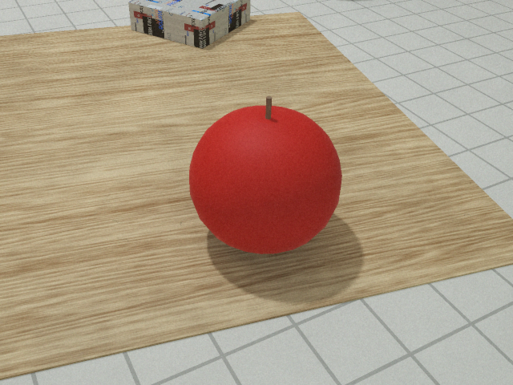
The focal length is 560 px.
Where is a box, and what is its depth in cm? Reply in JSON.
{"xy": [188, 19], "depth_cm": 46.3}
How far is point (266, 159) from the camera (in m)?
0.234
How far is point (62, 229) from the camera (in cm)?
28.6
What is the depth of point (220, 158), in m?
0.240
